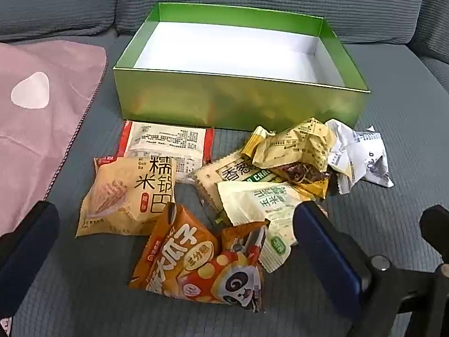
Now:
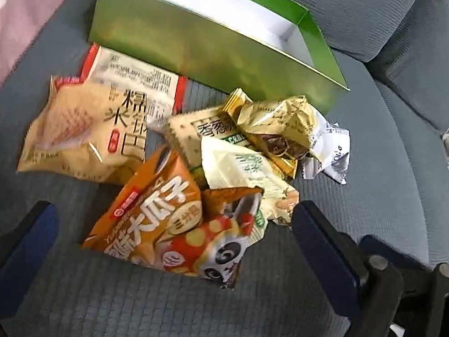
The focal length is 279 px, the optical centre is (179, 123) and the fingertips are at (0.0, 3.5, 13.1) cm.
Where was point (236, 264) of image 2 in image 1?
[250, 290]
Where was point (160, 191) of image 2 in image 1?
[174, 237]
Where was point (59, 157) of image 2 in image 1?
[104, 221]
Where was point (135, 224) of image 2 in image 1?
[160, 265]
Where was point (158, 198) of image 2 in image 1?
[174, 243]
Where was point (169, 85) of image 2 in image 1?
[197, 140]
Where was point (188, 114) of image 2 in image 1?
[213, 163]
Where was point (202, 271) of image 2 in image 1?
[222, 298]
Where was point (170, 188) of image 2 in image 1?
[181, 234]
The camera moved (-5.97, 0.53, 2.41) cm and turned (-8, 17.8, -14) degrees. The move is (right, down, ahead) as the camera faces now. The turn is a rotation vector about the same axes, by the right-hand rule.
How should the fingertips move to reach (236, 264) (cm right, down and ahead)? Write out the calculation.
Match in image 1: (250, 290)
Lens distortion: significant, but it mostly cancels in the depth
With the camera's turn undone = (250, 290) rotated by (8, -17.8, 14) degrees = (126, 241)
Shift in x = 126 − 236 = -110 px
Pixels from centre = 126 − 179 = -53 px
Depth = (focal length × move right − pixels from centre × move ahead) / shift = (279 × (-5.97) − (-53) × 2.41) / (-110) = (-1665.63 − (-127.73)) / (-110) = -1537.9 / (-110) = 14.0 cm
Right of the camera ≈ 3.2 cm
Down from the camera ≈ 7.9 cm
Offset = (right, down, depth) − fingertips = (3.2, 7.9, 14.0) − (0.0, 3.5, 13.1) = (3.2, 4.4, 0.9) cm
Would the fingertips close on that exact spot? no
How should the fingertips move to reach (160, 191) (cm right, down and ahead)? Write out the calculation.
Match in image 1: (174, 237)
Lens distortion: small
With the camera's turn undone = (174, 237) rotated by (8, -17.8, 14) degrees = (63, 185)
Shift in x = 63 − 160 = -97 px
Pixels from centre = 63 − 179 = -116 px
Depth = (focal length × move right − pixels from centre × move ahead) / shift = (279 × (-5.97) − (-116) × 2.41) / (-97) = (-1665.63 − (-279.56)) / (-97) = -1386.07 / (-97) = 14.3 cm
Right of the camera = (x − centre x) × depth / focal length = (160 − 179) × 14.3 / 279 = -1.0 cm
Down from the camera = (y − centre y) × depth / focal length = (191 − 123) × 14.3 / 279 = 3.5 cm
Offset = (right, down, depth) − fingertips = (-1.0, 3.5, 14.3) − (0.0, 3.5, 13.1) = (-1.0, 0.0, 1.2) cm
Would the fingertips close on that exact spot? maybe
